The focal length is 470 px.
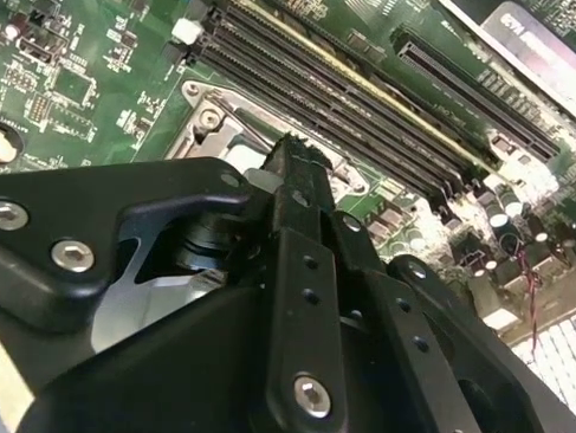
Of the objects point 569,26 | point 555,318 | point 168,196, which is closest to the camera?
point 168,196

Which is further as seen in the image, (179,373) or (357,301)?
(357,301)

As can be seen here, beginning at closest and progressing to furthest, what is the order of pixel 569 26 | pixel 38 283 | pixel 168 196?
1. pixel 38 283
2. pixel 168 196
3. pixel 569 26

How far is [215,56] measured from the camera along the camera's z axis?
18.6 centimetres

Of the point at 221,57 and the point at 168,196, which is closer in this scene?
the point at 168,196

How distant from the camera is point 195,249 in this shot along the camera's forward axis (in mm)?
107

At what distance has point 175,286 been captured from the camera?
0.106 meters

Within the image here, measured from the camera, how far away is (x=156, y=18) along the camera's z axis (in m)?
0.180

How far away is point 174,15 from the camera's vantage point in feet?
0.587

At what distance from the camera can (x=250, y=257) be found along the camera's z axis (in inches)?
4.25

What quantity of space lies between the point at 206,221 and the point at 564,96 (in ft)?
0.322

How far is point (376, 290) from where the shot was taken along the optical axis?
0.095 metres

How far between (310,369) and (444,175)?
176 mm

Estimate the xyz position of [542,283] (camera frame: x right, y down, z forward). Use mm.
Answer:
(135, 35, 258)

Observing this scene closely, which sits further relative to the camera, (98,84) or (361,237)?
(98,84)

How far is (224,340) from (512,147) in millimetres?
189

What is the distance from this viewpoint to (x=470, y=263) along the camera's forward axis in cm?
25.6

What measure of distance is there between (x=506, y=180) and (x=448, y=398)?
0.501 ft

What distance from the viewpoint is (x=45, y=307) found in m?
0.066

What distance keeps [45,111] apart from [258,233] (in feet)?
0.502

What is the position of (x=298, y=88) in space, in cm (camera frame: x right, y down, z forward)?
(0.4, -5.4, 19.7)

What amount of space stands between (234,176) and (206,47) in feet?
0.304

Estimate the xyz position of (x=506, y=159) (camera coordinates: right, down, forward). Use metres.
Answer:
(0.102, -0.027, 0.222)
